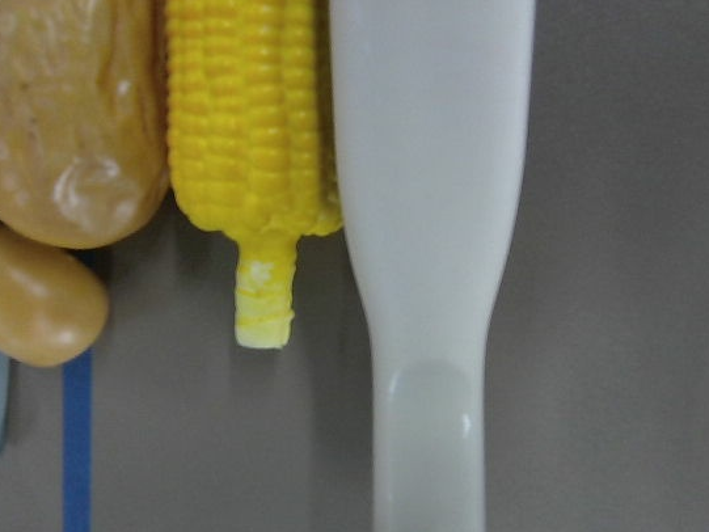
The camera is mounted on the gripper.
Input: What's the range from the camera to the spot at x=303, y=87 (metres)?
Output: 0.139 metres
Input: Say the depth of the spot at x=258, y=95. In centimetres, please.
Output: 13.9 centimetres
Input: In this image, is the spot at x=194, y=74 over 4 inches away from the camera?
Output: Yes
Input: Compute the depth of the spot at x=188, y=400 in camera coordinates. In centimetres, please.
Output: 19.6 centimetres
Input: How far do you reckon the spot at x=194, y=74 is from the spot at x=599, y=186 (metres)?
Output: 0.113 metres
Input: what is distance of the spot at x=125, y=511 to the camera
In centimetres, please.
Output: 20.5 centimetres
